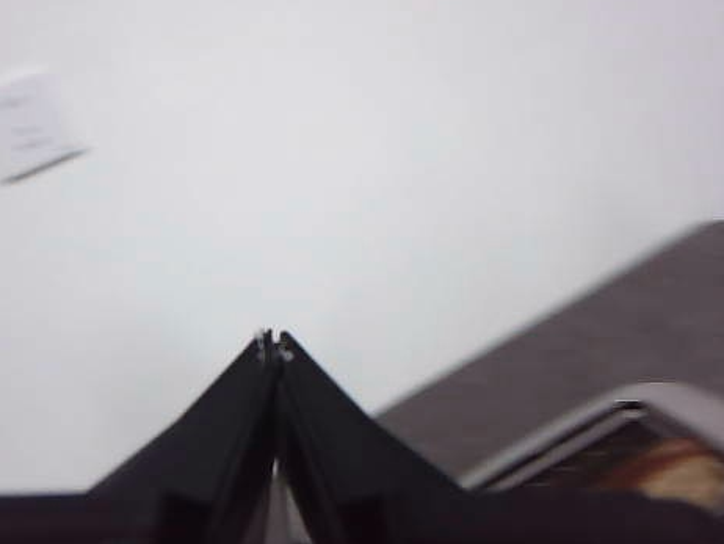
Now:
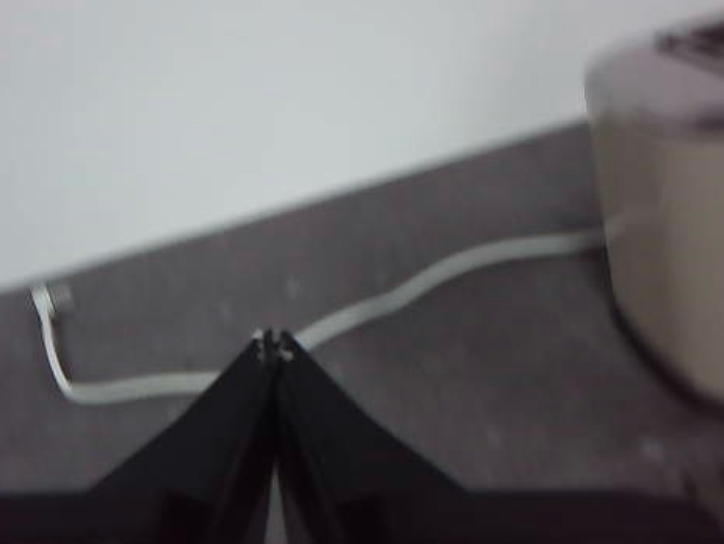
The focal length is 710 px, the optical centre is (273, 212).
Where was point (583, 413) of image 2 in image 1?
out of view
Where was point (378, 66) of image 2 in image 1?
hidden
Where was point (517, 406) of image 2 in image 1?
out of view
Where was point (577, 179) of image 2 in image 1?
hidden
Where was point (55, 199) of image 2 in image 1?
out of view
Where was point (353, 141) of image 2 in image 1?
hidden
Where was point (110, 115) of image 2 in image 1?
out of view
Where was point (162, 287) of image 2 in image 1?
out of view
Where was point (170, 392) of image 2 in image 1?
out of view
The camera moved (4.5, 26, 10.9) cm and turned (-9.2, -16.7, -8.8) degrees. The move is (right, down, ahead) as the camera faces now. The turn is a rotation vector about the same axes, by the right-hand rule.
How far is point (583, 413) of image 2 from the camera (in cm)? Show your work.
Match in image 1: out of view, so can't triangulate
Depth: about 40.7 cm
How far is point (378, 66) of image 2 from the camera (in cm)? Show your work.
Match in image 1: hidden, so can't triangulate
Depth: about 75.5 cm
